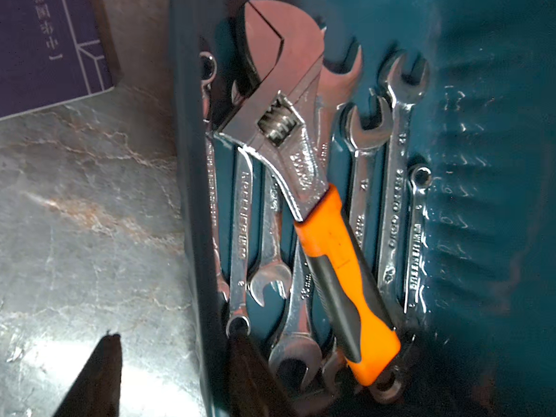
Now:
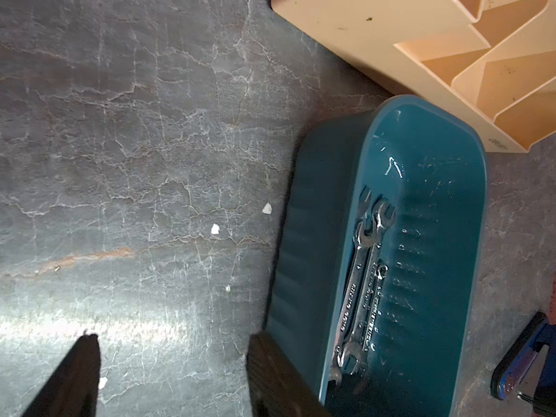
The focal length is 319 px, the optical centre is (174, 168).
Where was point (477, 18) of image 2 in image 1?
out of view
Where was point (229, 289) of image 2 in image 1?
out of view
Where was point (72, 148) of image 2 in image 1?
out of view
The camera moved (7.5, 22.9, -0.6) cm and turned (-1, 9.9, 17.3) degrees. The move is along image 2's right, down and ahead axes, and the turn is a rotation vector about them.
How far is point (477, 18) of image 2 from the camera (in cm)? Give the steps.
Same point in image 1: out of view, so can't triangulate
Depth by eye ≈ 18.5 cm
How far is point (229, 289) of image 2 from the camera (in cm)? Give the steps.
Same point in image 1: out of view, so can't triangulate
Depth by eye ≈ 23.5 cm
